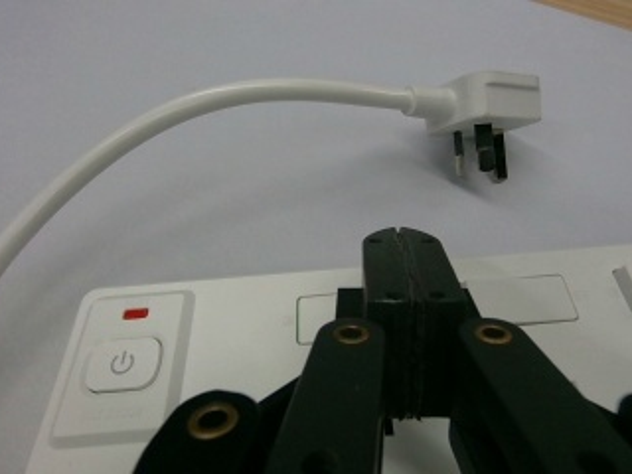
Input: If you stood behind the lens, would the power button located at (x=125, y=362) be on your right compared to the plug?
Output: No.
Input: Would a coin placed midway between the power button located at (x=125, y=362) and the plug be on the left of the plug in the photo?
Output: Yes.
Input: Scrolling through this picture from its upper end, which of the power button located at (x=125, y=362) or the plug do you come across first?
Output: The plug.
